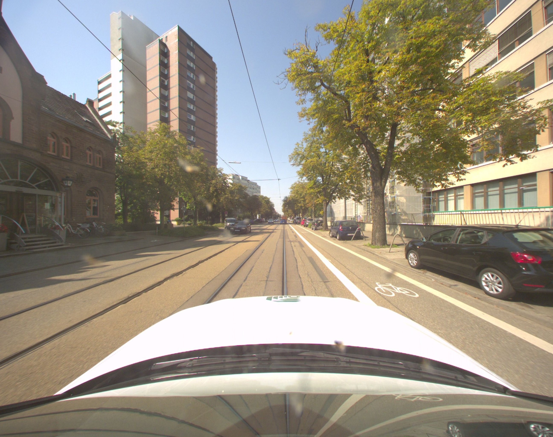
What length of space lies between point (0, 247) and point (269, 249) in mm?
11382

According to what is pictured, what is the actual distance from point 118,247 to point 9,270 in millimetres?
5663

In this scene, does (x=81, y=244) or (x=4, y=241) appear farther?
(x=81, y=244)

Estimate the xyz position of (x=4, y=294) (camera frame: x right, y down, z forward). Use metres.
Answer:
(-6.05, 1.67, 4.54)

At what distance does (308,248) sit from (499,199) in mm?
18817

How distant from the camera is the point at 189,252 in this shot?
1004 centimetres

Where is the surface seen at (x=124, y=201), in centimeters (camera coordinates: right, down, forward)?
(-2109, -216, 2804)

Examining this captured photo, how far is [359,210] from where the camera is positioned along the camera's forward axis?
36752 millimetres

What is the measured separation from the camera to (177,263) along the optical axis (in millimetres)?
7425

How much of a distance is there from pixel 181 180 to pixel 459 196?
2988 centimetres

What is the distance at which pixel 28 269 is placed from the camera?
22.6 feet

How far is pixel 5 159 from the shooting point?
30.3ft

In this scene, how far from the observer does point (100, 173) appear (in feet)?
55.7

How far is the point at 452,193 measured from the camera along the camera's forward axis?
22.7m

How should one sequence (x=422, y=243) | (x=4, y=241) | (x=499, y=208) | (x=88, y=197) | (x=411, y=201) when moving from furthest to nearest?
(x=411, y=201) → (x=499, y=208) → (x=88, y=197) → (x=4, y=241) → (x=422, y=243)

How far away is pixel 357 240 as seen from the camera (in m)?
15.3

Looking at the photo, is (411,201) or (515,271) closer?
(515,271)

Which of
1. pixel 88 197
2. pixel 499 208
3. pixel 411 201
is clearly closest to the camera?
pixel 88 197

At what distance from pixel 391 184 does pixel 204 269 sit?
94.4 feet

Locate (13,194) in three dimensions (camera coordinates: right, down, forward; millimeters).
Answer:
(-14594, -1207, 11327)

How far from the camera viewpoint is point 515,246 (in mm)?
3943

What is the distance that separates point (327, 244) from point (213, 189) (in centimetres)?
1859

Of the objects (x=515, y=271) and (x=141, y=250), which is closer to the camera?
(x=515, y=271)
